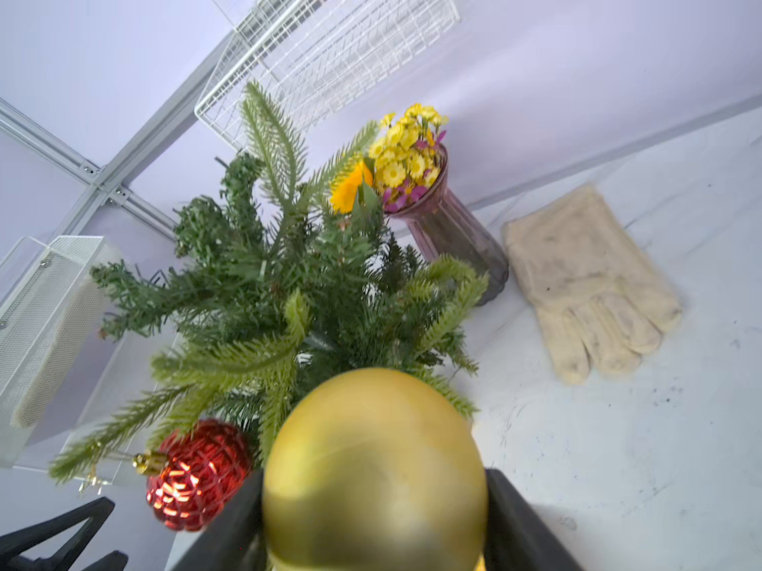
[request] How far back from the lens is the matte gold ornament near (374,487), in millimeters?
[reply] 74
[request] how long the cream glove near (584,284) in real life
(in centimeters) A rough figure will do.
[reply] 24
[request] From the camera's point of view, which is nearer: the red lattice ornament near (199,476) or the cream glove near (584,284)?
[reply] red lattice ornament
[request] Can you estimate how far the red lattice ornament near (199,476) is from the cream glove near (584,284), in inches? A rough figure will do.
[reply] 17
